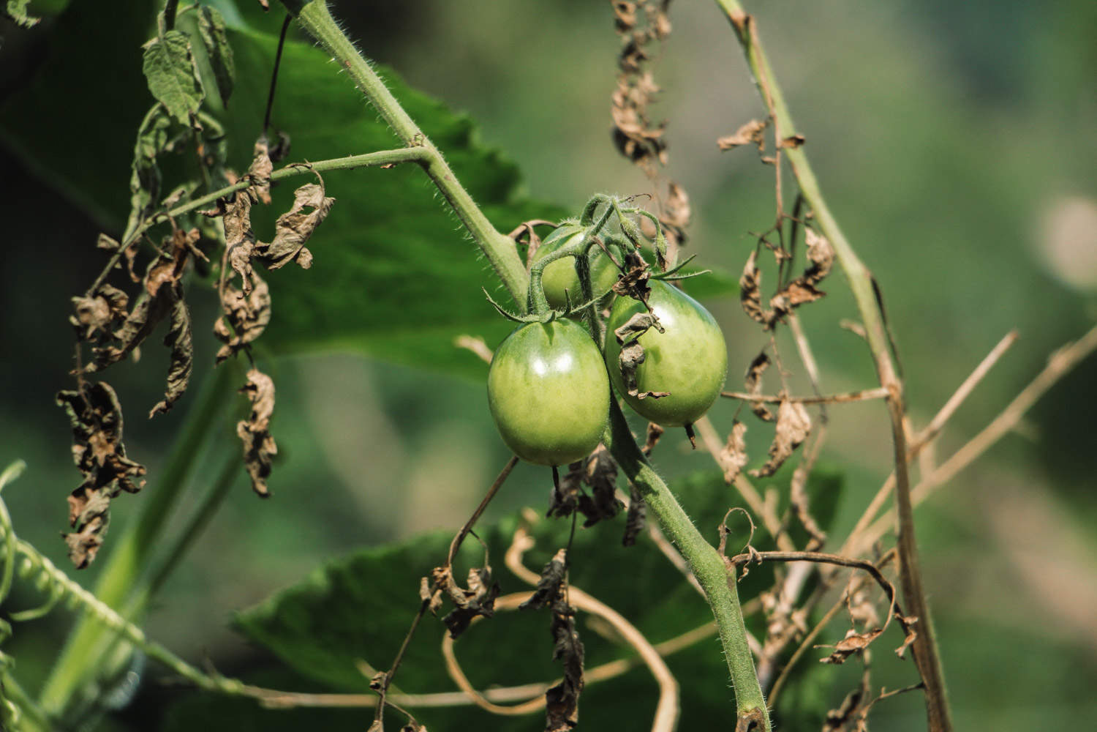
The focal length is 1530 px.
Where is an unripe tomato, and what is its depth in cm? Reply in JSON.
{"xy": [671, 357], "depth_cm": 41.3}
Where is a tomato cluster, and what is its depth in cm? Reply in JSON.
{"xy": [581, 372], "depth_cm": 39.9}
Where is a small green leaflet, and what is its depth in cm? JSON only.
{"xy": [173, 75], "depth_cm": 44.3}
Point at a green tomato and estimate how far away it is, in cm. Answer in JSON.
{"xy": [548, 391], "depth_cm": 39.5}
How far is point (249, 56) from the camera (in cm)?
56.9
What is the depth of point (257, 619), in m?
0.64
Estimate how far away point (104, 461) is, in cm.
44.0
